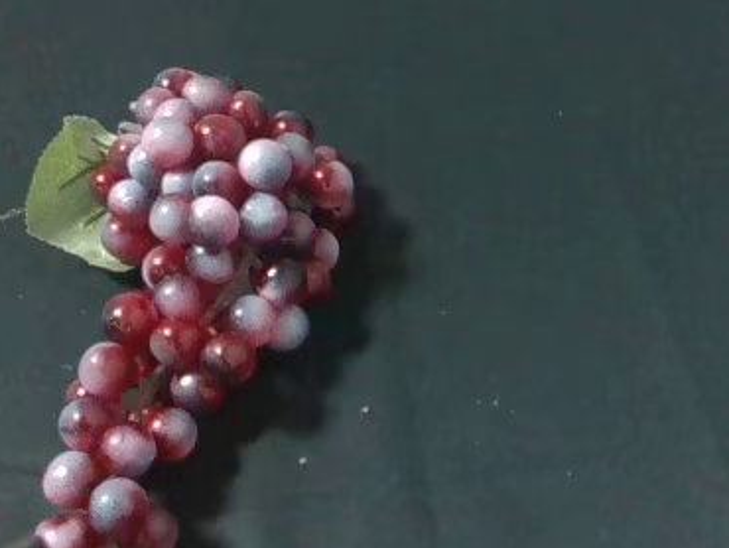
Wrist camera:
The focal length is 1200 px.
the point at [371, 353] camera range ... 46.2 cm
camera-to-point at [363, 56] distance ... 58.1 cm
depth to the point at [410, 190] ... 51.7 cm
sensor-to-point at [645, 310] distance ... 45.4 cm
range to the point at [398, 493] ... 42.0 cm
